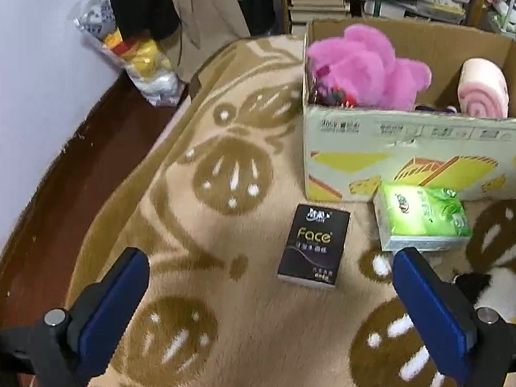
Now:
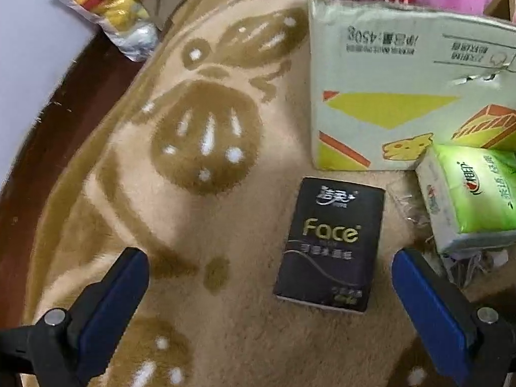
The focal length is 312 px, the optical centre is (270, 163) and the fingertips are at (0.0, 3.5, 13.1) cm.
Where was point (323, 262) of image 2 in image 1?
[308, 254]
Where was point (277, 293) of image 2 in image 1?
[279, 274]
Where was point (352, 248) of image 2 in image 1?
[327, 245]
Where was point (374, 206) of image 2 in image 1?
[342, 221]
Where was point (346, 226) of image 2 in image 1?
[323, 232]
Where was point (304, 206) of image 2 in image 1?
[298, 221]
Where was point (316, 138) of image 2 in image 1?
[307, 179]
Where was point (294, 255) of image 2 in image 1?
[290, 250]
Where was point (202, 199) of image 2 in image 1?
[230, 218]
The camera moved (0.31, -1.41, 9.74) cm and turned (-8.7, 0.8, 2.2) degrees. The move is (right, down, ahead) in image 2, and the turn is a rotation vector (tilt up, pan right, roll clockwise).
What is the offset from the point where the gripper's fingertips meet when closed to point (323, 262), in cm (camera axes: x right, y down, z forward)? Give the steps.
Same point in image 1: (308, 254)
Lens distortion: small
With the camera's turn undone = (308, 254) rotated by (8.7, -0.8, -2.2) degrees = (305, 203)
Disparity in y = 203 − 262 = -59 px
Pixels from centre = 203 − 163 = 40 px
Depth = (focal length × move down − pixels from centre × move ahead) ÷ disparity = (312 × (-1.41) − 40 × 9.74) ÷ (-59) = (-439.92 − 389.6) ÷ (-59) = -829.52 ÷ (-59) = 14.1 cm
Right of the camera ≈ 2.5 cm
Down from the camera ≈ 4.7 cm
Offset = (right, down, depth) − fingertips = (2.5, 4.7, 14.1) − (0.0, 3.5, 13.1) = (2.5, 1.2, 1.0) cm
Between the fingers? maybe
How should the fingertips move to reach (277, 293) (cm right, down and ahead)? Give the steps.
Same point in image 1: (279, 274)
Lens distortion: small
With the camera's turn undone = (279, 274) rotated by (8.7, -0.8, -2.2) degrees = (278, 223)
Disparity in y = 223 − 293 = -70 px
Pixels from centre = 223 − 163 = 60 px
Depth = (focal length × move down − pixels from centre × move ahead) ÷ disparity = (312 × (-1.41) − 60 × 9.74) ÷ (-70) = (-439.92 − 584.4) ÷ (-70) = -1024.32 ÷ (-70) = 14.6 cm
Right of the camera ≈ 0.3 cm
Down from the camera ≈ 6.5 cm
Offset = (right, down, depth) − fingertips = (0.3, 6.5, 14.6) − (0.0, 3.5, 13.1) = (0.3, 3.0, 1.5) cm
Between the fingers? no
